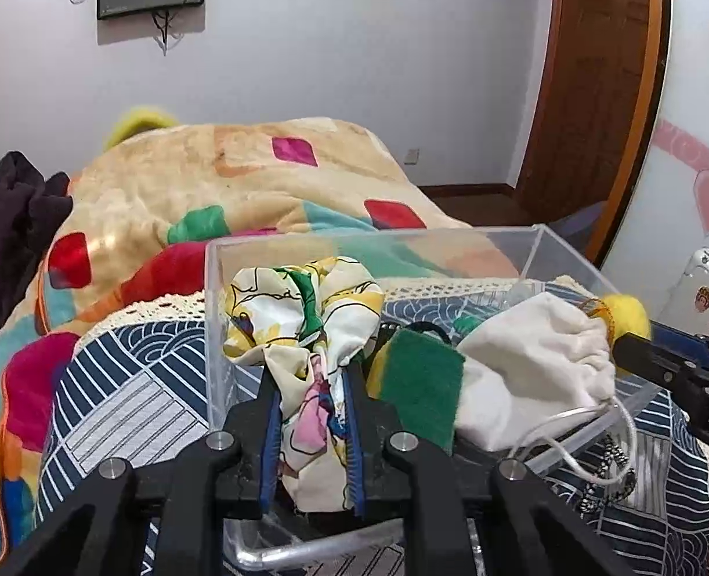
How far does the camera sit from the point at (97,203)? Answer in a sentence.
The camera is separated from the point at (97,203) by 460 mm.
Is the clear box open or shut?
Open at the top
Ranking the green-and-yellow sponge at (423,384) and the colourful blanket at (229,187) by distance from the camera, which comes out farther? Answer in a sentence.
For the green-and-yellow sponge at (423,384) versus the colourful blanket at (229,187), the deeper object is the colourful blanket.
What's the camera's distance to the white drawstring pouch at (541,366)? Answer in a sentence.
The range from the camera to the white drawstring pouch at (541,366) is 151 mm.
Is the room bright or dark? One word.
Bright
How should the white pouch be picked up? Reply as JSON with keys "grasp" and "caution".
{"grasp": "pinch a fold of the soft fabric", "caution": "keep the loose cord from snagging"}
